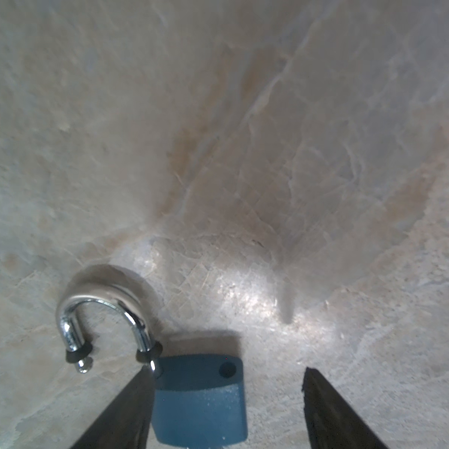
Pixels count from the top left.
Find the open-shackled blue padlock and give the pixel.
Answer: (199, 404)
